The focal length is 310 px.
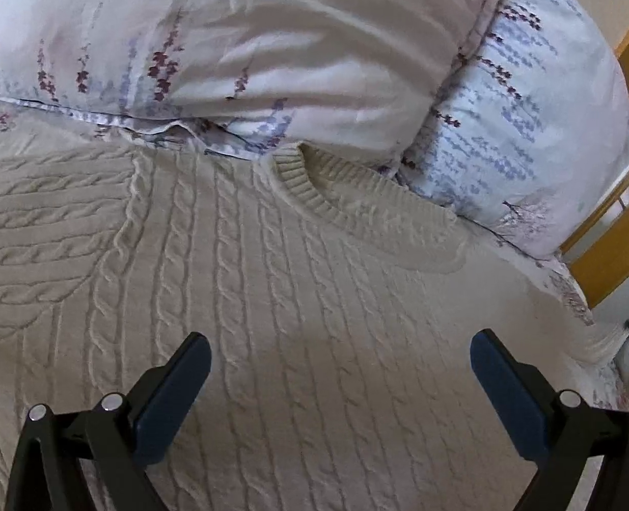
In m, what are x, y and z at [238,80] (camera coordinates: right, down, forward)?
(-0.054, -0.118, 0.184)

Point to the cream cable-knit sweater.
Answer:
(293,323)

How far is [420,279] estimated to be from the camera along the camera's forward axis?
0.772 ft

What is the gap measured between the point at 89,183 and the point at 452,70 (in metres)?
0.343

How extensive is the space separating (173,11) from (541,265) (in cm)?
61.8

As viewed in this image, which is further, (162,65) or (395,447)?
(162,65)

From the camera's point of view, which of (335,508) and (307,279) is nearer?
(335,508)

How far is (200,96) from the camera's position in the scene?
185 millimetres

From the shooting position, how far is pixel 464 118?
28.5 centimetres

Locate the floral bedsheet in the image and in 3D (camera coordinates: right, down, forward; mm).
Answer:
[573, 293], at (533, 84, 483)

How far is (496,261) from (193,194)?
0.344m

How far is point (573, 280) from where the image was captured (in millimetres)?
522

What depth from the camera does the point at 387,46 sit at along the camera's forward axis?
202 millimetres

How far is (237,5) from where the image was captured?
14.4 centimetres

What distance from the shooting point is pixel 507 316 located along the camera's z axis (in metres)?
0.266

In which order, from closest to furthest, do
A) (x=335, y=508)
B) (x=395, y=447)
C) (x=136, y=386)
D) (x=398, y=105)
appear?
(x=136, y=386), (x=335, y=508), (x=395, y=447), (x=398, y=105)

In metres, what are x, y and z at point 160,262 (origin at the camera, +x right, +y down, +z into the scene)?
(-0.077, 0.004, 0.142)

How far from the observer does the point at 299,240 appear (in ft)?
0.656

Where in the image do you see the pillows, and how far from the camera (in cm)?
(252, 18), 15.4 cm

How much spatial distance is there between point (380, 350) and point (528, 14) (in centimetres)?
39.4
